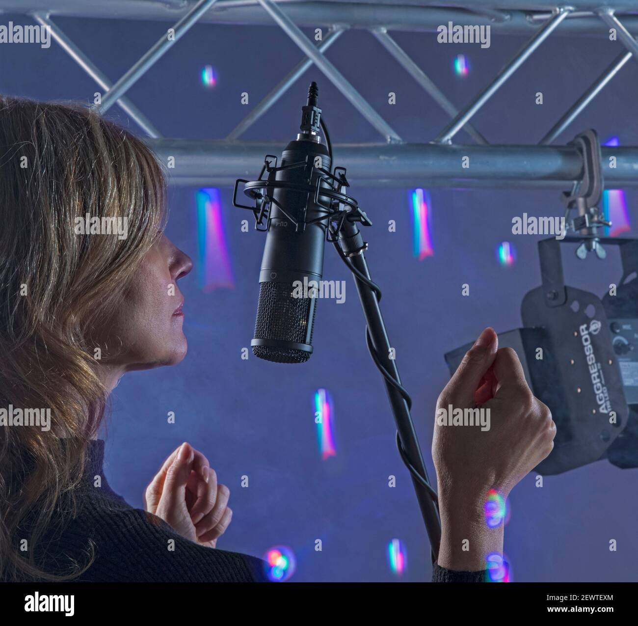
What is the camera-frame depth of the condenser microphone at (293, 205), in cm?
148.1
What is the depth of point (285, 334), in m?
1.514
